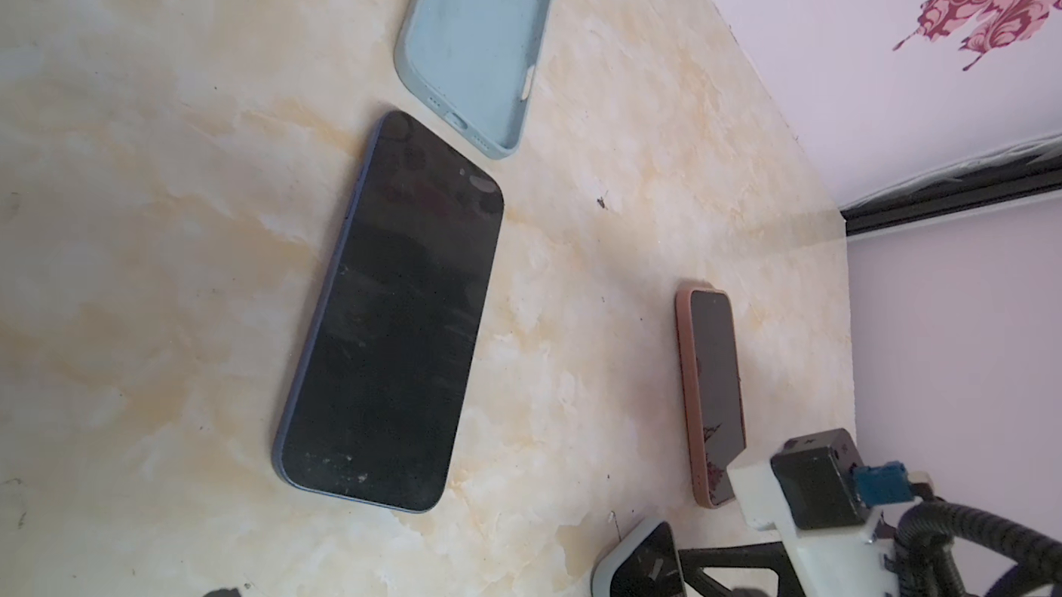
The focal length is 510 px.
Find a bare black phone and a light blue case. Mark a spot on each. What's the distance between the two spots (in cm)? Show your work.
Bare black phone: pixel (380, 381), depth ≈ 19.6 cm
Light blue case: pixel (466, 55), depth ≈ 25.5 cm
Gap in the image plane ≈ 15.1 cm
Depth gap = 25.5 − 19.6 = 5.9 cm
Straight-line distance = √(gap in the image plane² + depth gap²) = √(15.1² + 5.9²) = 16.2 cm
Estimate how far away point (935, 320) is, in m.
0.700
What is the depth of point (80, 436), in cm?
14.0
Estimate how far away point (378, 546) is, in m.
0.195
